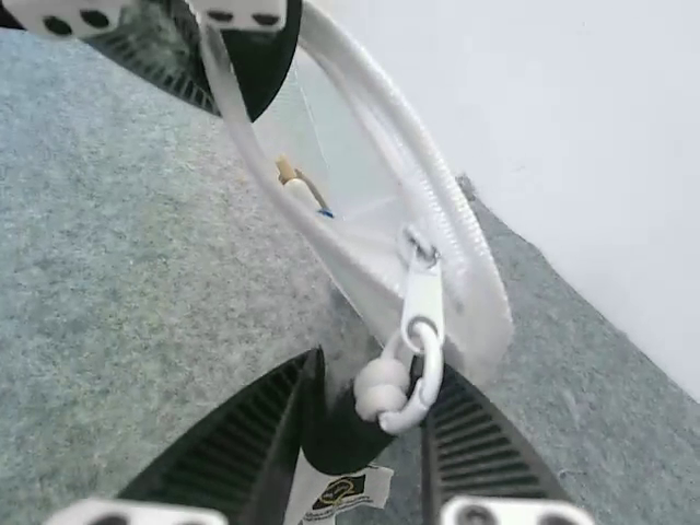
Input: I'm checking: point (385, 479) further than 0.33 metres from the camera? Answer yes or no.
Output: no
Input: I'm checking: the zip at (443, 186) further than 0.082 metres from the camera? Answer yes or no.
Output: yes
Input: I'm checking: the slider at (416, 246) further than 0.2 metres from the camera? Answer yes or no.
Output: no
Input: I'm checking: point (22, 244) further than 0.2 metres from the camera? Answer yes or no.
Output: yes
